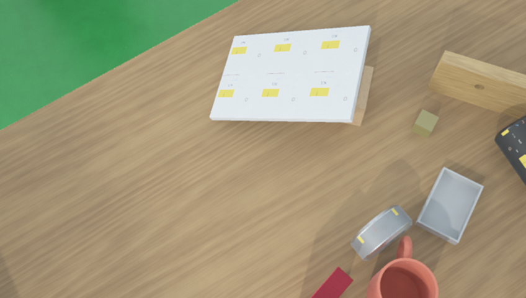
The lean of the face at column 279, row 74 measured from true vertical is 66 deg.
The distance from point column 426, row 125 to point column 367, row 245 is 8.7 inches.
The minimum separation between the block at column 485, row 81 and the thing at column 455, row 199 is 4.9 inches.
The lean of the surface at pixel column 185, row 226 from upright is 90 deg.
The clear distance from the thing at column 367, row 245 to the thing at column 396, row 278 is 0.2 inches.
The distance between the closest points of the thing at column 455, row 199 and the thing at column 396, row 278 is 1.8 inches.
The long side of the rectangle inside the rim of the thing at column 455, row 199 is 3.5 inches.
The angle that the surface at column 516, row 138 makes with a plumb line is 42 deg.
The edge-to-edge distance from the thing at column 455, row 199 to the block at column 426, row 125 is 2.1 inches.
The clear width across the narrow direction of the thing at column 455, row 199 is 2.2 inches.
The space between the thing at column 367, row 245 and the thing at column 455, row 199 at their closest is 0.8 inches.
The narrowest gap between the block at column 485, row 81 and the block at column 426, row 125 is 2.0 inches.
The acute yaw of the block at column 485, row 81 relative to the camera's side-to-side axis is 22 deg.
